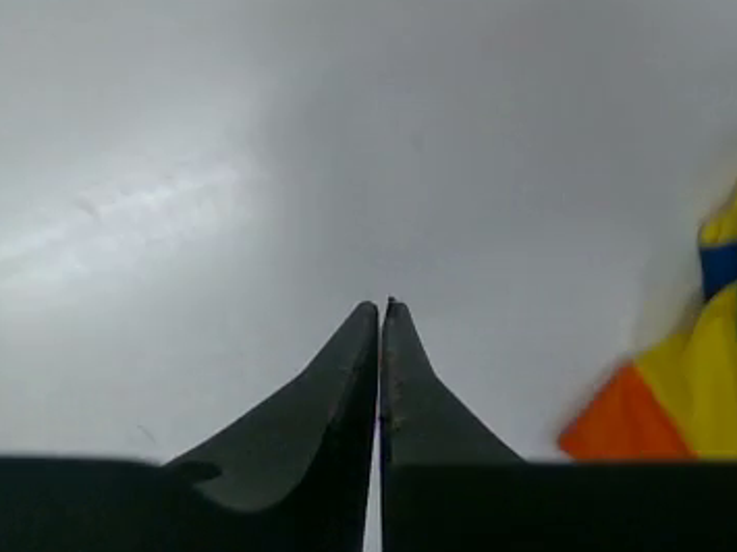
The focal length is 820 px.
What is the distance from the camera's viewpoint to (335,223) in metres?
0.372

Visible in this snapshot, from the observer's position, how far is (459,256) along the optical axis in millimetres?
377

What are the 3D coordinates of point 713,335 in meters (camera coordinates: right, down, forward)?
(0.155, 0.027, 0.360)

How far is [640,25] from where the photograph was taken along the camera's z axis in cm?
36.5

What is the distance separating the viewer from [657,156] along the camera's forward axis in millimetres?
375

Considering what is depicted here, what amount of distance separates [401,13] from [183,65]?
9.9 centimetres

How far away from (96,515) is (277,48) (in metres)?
0.343

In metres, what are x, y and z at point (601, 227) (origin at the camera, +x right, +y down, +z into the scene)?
(0.110, -0.023, 0.379)

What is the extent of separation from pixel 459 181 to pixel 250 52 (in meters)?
0.110

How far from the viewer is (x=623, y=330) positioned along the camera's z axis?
38.7 cm

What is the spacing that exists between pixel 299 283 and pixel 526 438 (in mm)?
132

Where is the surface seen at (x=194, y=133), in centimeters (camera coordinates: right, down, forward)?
(-7.7, -6.3, 36.2)

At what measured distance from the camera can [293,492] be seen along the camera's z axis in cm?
6.9

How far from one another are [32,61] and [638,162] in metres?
0.276

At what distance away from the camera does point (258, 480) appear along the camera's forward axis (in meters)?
0.075

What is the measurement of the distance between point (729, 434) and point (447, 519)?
36.1cm

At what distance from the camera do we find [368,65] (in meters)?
0.361

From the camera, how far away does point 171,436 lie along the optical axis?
384mm
